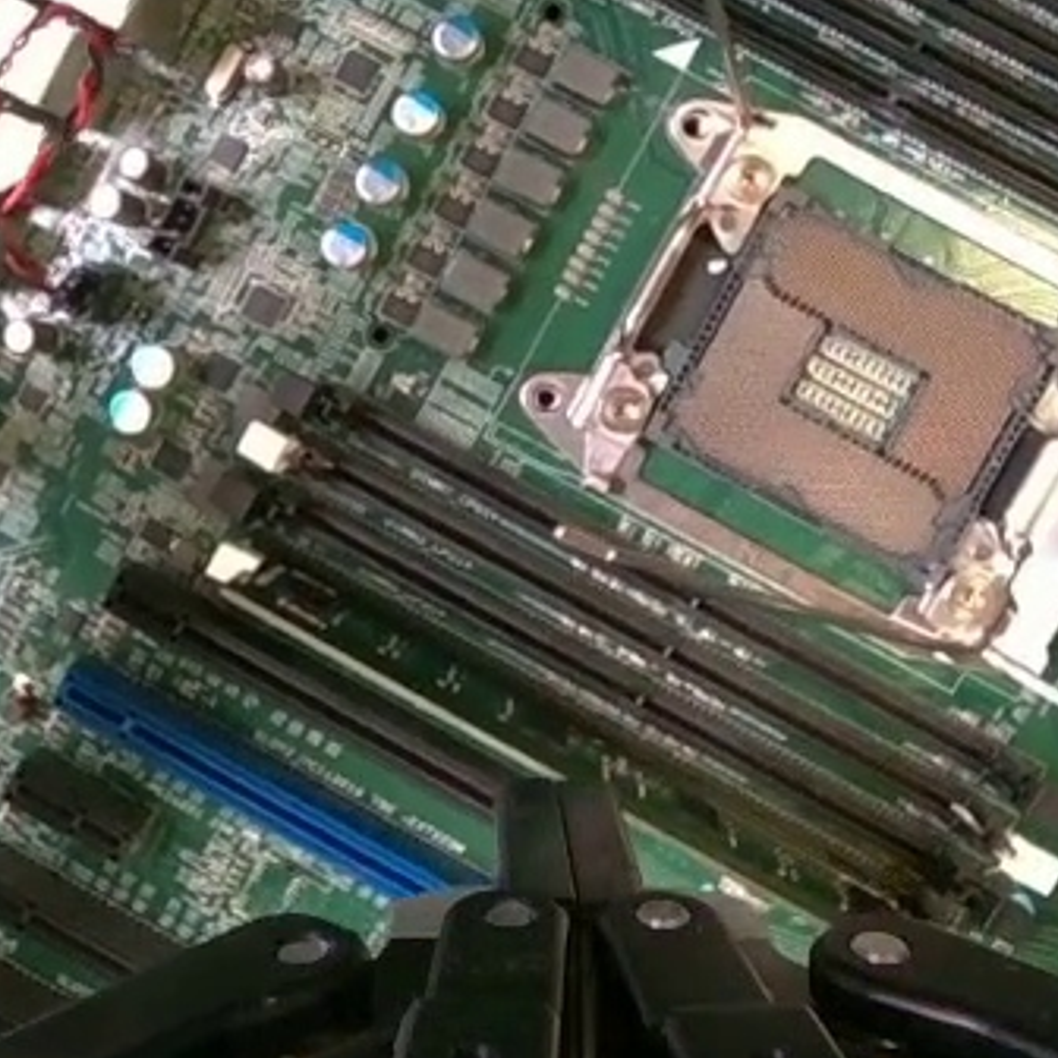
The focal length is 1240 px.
What's the distance between the motherboard seen at 895,445 and the square processor socket seen at 861,388 in millimetres? Return JSON.
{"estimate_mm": 12}
I'm about to grab the square processor socket seen at 861,388. How wide is it in millimetres? Return JSON.
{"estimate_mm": 59}
Tell me the distance between the camera and the motherboard seen at 895,445. Measure in millimetres. Return JSON.
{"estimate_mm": 221}
